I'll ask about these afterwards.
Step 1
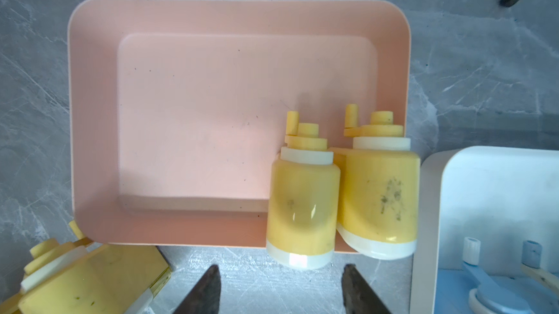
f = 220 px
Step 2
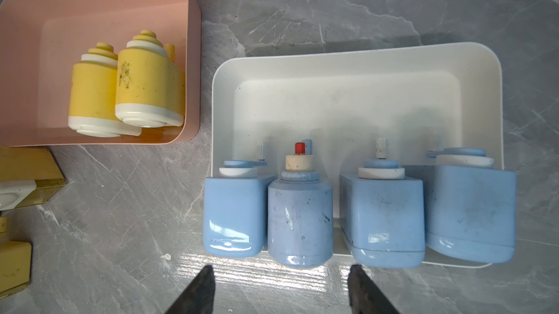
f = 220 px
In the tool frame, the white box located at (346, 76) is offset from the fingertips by 0.072 metres right, 0.051 metres up and 0.196 metres forward.
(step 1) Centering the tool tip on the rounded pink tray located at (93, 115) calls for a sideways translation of 0.170 metres left.
